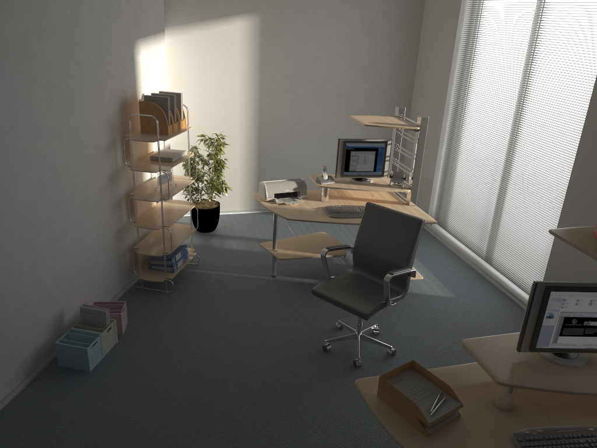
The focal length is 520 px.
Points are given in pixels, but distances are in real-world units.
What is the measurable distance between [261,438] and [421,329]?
69.1 inches

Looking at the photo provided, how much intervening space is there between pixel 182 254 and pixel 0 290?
1.86 m

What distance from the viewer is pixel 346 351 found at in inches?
155

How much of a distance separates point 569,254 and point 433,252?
171cm

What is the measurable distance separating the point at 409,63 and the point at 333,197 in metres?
2.38

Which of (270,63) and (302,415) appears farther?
(270,63)

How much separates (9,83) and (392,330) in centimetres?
322

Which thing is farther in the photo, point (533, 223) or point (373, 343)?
point (533, 223)

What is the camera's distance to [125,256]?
180 inches

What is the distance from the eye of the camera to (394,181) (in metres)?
4.84

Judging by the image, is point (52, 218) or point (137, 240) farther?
point (137, 240)

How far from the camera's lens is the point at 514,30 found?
4706mm

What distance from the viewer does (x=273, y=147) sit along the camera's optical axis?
20.6ft

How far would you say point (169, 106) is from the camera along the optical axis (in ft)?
13.9

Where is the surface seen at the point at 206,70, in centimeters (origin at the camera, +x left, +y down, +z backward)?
(103, -171, -574)

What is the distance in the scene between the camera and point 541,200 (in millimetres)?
4472

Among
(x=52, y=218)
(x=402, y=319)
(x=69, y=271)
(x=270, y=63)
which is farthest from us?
(x=270, y=63)

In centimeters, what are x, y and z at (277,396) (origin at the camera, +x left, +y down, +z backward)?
(14, 115, -345)

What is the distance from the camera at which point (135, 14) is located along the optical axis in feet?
13.9

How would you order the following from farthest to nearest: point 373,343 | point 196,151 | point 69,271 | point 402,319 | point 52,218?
1. point 196,151
2. point 402,319
3. point 373,343
4. point 69,271
5. point 52,218

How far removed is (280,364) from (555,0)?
375cm

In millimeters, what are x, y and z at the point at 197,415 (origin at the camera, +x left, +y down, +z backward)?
(632, 1204, -3250)

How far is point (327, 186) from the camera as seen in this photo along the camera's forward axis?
4785mm
